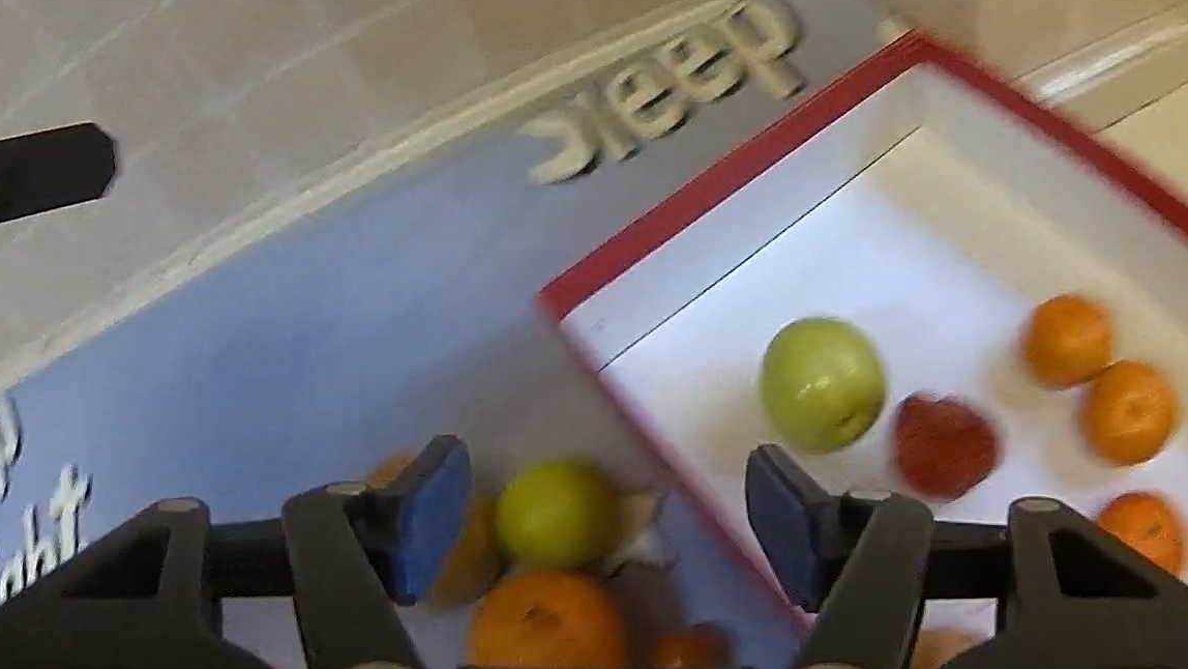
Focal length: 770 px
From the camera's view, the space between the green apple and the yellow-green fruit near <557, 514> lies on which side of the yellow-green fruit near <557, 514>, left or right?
Right
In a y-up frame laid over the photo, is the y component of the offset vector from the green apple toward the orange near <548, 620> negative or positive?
Negative
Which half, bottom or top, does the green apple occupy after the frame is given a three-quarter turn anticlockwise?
Bottom
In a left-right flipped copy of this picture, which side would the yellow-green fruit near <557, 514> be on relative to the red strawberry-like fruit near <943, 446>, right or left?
Right
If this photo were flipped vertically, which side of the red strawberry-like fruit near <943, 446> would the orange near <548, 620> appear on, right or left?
Left
